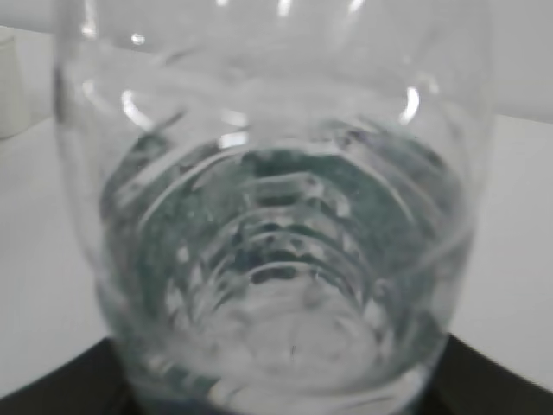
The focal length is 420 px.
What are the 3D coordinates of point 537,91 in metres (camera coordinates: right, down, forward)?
(0.250, -0.097, 0.412)

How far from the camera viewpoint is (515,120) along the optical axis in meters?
0.425

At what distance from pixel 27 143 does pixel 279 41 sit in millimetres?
245

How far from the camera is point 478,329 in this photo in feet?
0.775

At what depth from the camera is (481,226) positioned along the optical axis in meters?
0.303

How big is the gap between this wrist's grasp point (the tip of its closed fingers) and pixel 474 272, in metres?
0.196

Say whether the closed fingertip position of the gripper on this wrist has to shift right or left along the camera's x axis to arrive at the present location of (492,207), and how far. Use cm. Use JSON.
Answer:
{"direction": "right", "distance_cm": 16.1}

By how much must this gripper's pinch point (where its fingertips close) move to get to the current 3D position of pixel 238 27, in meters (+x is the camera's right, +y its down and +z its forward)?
(-0.037, -0.179, 0.278)

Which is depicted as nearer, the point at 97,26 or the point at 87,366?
the point at 87,366

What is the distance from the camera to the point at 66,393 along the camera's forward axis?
0.206 ft

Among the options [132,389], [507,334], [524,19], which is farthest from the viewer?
[524,19]

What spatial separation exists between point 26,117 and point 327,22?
29.5 centimetres

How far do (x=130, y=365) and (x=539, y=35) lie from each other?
43.5 centimetres

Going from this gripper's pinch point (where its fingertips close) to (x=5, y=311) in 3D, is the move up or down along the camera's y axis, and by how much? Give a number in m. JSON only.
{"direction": "down", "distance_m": 0.042}

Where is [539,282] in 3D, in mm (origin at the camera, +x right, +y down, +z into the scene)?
(160, 56, 262)

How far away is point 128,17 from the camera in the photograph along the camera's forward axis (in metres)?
0.421

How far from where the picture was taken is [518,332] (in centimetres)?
23.4

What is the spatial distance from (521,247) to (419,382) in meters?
0.257

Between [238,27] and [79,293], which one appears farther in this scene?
[238,27]

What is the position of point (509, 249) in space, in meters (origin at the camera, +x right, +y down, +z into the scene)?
(0.154, 0.039, 0.285)

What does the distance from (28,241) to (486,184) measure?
0.341 metres

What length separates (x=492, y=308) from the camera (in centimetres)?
24.8

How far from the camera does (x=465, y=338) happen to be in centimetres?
23.2

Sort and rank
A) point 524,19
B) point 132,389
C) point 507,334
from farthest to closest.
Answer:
point 524,19 → point 507,334 → point 132,389

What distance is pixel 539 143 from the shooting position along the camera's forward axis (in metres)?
0.389

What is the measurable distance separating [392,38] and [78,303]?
1.061ft
